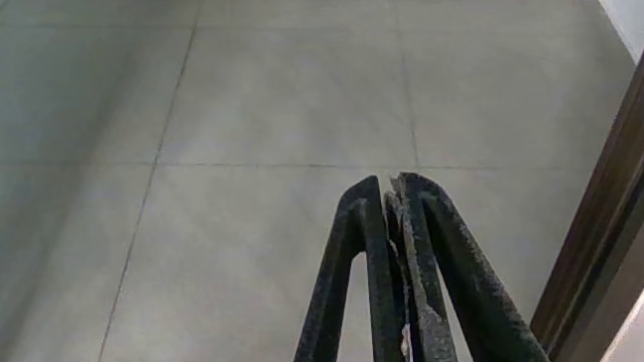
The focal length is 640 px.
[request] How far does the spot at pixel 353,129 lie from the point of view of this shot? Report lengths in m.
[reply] About 1.562 meters
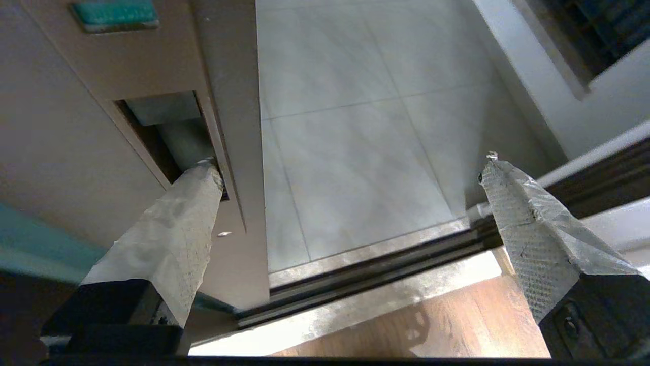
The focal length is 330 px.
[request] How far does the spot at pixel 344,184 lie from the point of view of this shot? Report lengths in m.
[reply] About 1.331 meters
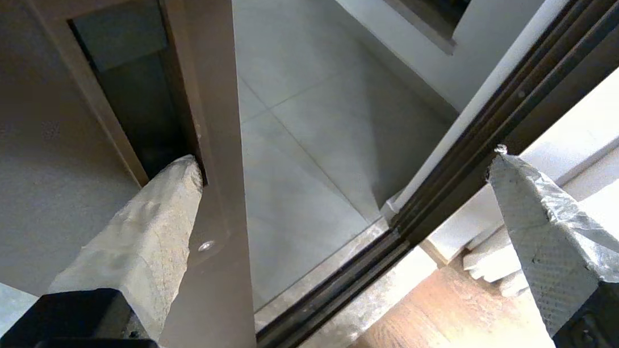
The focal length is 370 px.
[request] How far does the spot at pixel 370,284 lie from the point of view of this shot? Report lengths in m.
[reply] About 1.124 meters
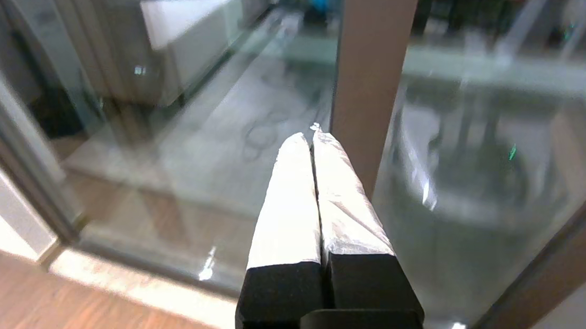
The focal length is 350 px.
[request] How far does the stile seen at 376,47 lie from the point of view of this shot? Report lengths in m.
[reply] About 0.386 meters
